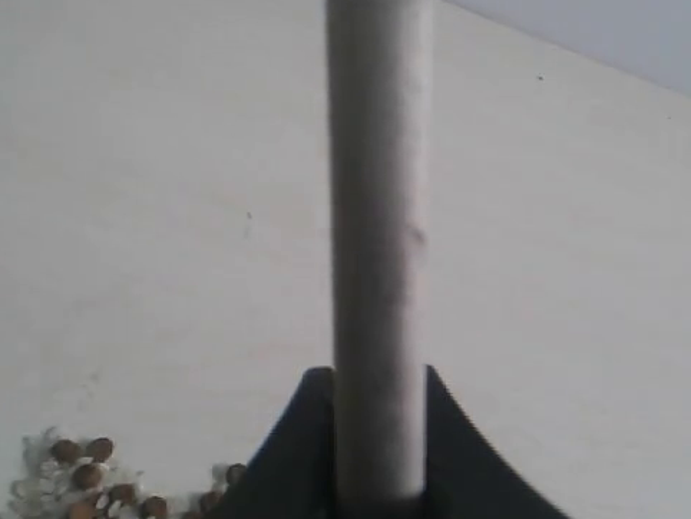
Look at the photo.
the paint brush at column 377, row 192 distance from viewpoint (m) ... 0.071
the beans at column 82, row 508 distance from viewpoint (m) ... 0.212
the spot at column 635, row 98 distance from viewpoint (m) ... 0.532
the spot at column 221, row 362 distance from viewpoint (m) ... 0.262
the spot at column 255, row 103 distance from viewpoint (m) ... 0.363
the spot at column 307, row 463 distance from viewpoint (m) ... 0.089
